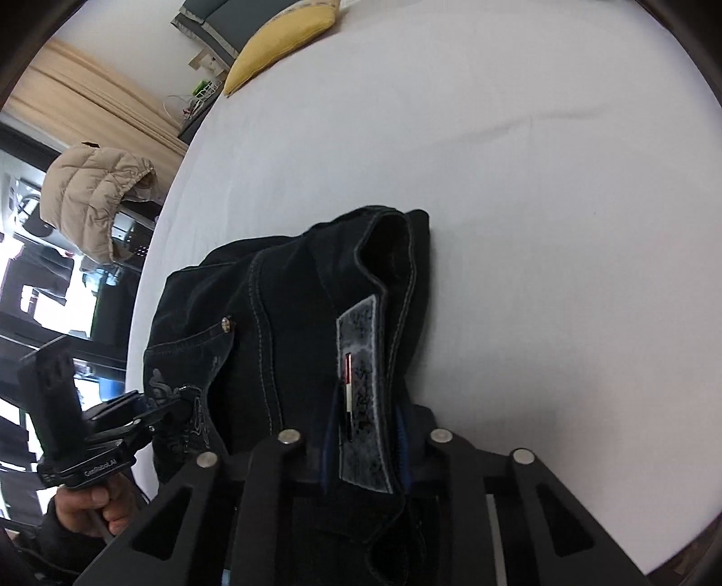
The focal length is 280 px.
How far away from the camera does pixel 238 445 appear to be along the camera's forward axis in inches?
6.14

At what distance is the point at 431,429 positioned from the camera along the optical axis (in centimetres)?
8.1

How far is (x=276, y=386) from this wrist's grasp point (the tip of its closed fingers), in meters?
0.05

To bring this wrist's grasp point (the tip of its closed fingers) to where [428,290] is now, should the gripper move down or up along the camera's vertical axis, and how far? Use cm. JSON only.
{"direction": "up", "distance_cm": 4.6}

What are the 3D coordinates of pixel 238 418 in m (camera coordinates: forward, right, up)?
(0.157, -0.082, -0.072)

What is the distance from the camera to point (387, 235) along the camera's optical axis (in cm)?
12.7

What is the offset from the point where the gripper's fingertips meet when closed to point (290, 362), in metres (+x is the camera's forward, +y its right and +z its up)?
(0.016, -0.041, 0.007)

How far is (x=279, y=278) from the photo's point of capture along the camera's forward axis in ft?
0.49

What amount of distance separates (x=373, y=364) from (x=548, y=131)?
0.18 m

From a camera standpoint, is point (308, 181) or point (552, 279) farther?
point (308, 181)

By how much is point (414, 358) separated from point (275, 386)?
0.08 meters

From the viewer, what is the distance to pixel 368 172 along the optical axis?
18.4cm

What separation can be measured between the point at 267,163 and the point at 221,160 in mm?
174

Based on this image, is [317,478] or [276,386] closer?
[317,478]

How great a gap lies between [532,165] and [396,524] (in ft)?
0.67

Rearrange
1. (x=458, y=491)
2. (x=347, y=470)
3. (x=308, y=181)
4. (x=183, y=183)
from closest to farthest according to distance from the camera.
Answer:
(x=458, y=491), (x=347, y=470), (x=308, y=181), (x=183, y=183)

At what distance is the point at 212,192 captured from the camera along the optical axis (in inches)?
13.10

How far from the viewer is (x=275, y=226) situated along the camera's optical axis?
0.722 feet

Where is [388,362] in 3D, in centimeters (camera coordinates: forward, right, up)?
(10.6, 1.0, -2.1)

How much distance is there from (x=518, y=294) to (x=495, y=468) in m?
0.08

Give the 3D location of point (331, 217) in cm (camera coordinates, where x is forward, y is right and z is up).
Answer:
(18.7, -2.2, 6.4)

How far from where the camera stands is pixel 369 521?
0.10 m

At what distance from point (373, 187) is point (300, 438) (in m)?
0.16

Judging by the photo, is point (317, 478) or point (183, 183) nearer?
point (317, 478)

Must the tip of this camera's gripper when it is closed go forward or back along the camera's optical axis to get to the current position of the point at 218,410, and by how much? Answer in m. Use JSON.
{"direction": "forward", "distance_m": 0.035}

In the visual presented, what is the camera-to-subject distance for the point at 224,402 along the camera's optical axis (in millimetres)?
163

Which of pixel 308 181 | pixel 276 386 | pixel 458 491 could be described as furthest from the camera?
pixel 308 181
